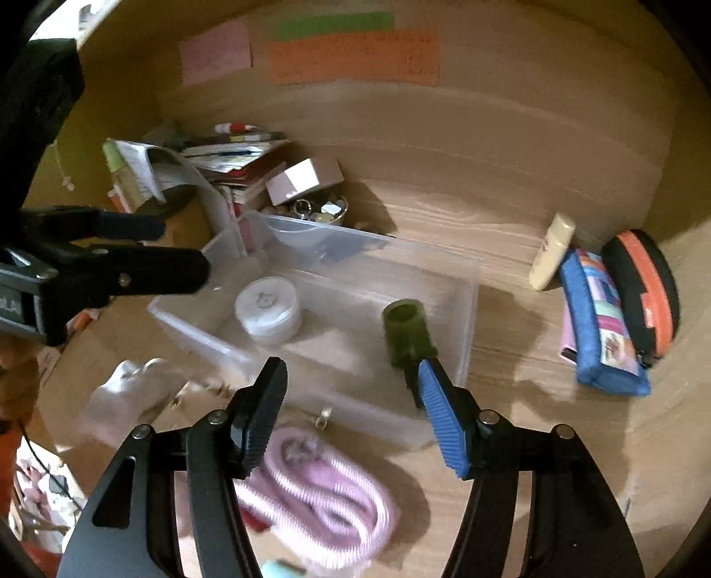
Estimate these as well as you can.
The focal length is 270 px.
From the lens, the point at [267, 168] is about 0.302 metres away.
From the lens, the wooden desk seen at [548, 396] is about 0.202 metres away.
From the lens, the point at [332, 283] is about 0.314 metres away.
